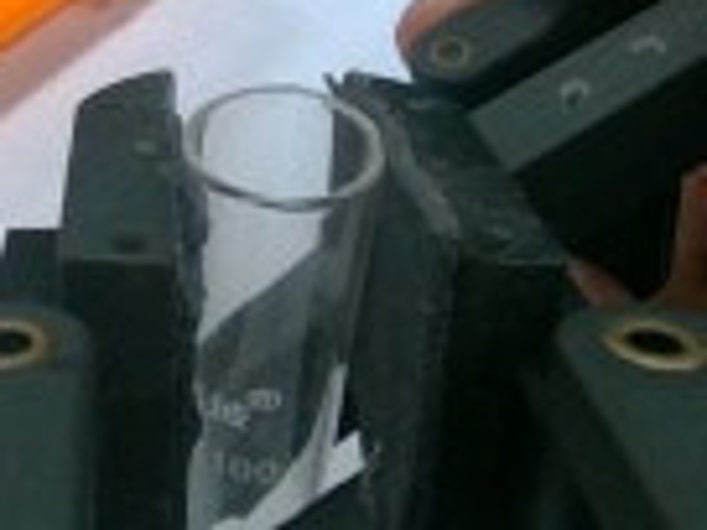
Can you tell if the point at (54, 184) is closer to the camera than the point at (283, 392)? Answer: No.
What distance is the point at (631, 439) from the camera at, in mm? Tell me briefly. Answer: The camera sees the point at (631, 439) at a depth of 70mm.
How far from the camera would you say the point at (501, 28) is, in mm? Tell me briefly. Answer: Seen from the camera, the point at (501, 28) lies at a depth of 136mm.
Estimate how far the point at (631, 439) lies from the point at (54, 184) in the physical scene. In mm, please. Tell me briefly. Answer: distance from the point at (54, 184) to the point at (631, 439) is roughly 260mm
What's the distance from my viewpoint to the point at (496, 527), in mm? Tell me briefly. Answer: The distance between the lens and the point at (496, 527) is 90mm.
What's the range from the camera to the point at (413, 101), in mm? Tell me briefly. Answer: From the viewpoint of this photo, the point at (413, 101) is 105mm away.
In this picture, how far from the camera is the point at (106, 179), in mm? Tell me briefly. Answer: Seen from the camera, the point at (106, 179) lies at a depth of 89mm.
